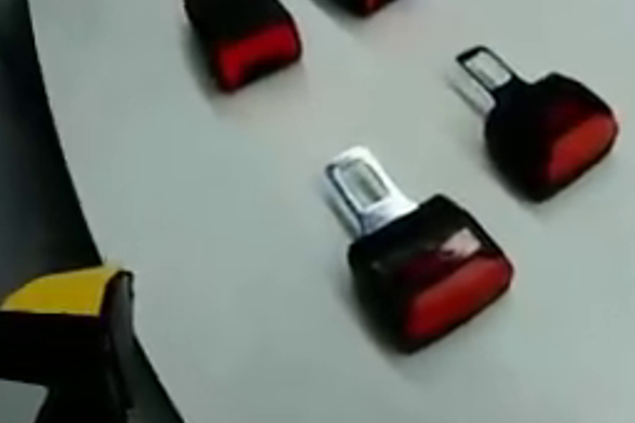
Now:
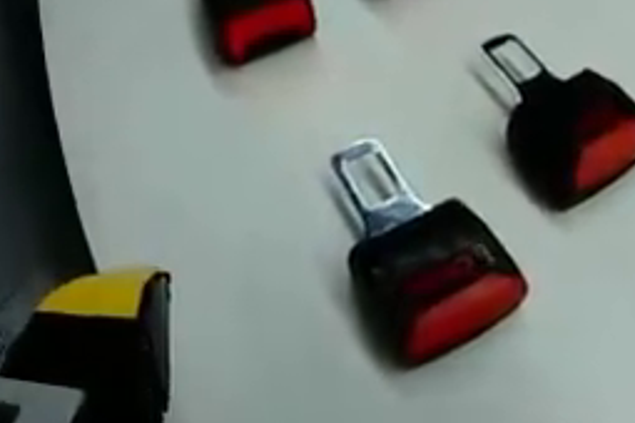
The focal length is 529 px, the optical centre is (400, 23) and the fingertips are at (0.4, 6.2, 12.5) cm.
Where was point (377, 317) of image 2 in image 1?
[376, 307]
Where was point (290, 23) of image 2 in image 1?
[278, 49]
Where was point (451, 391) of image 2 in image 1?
[450, 373]
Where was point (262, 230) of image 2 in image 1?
[264, 238]
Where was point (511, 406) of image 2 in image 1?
[507, 387]
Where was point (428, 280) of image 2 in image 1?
[421, 270]
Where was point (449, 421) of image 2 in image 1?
[448, 403]
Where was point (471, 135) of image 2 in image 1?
[452, 139]
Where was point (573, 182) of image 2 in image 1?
[547, 174]
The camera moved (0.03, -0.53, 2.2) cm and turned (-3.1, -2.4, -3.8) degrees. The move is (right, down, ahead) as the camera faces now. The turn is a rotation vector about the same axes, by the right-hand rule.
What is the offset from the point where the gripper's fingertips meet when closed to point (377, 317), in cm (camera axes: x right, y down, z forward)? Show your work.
Same point in image 1: (376, 307)
Lens distortion: noticeable, but triangulation still works here
With the camera's turn undone = (376, 307) rotated by (3.1, 2.4, 3.8) degrees = (381, 269)
Disparity in y = 269 - 317 = -48 px
Pixels from centre = 269 - 23 = 246 px
Depth = (focal length · move down - pixels from centre · move ahead) / disparity = (529 · (-0.53) - 246 · 2.2) / (-48) = (-280.37 - 541.2) / (-48) = -821.57 / (-48) = 17.1 cm
Right of the camera ≈ -0.8 cm
Down from the camera ≈ 10.7 cm
From the fingertips = (right, down, depth) - fingertips = (-0.8, 10.7, 17.1) - (0.4, 6.2, 12.5) = (-1.2, 4.5, 4.6) cm
Between the fingers? no
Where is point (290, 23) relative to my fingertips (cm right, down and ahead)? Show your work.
Same point in image 1: (278, 49)
Lens distortion: too large to triangulate
Depth by eye ≈ 26.0 cm
Right of the camera = (x - centre x) · depth / focal length = (290 - 400) · 26.0 / 529 = -5.4 cm
Down from the camera = (y - centre y) · depth / focal length = (23 - 23) · 26.0 / 529 = 0.0 cm
From the fingertips = (right, down, depth) - fingertips = (-5.4, 0.0, 26.0) - (0.4, 6.2, 12.5) = (-5.8, -6.2, 13.5) cm
Between the fingers? no
